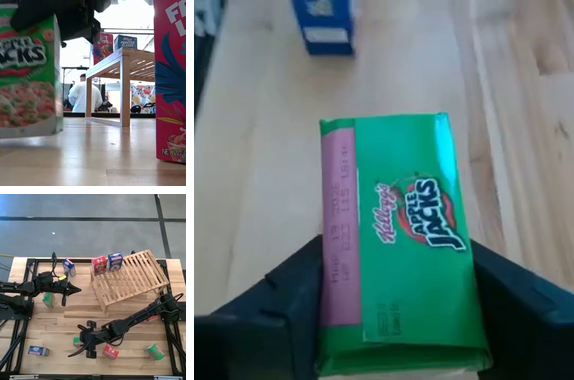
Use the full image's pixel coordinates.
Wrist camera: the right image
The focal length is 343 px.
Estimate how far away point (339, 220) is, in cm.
8.8
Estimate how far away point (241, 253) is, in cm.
22.8
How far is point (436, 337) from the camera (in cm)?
7.4
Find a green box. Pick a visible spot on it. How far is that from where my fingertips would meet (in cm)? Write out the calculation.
Where the fingertips would meet: at (395, 248), depth: about 10.9 cm
Green box: at (400, 237), depth: about 8.4 cm
Ahead = object depth - fingertip depth = 8.4 - 10.9 = -2.5 cm
Right of the fingertips: about -0.1 cm
Down from the fingertips: about -0.7 cm
Straight-line distance = sqrt(ahead^2 + right^2 + down^2) = sqrt((-2.5)^2 + (-0.1)^2 + (-0.7)^2) = 2.6 cm
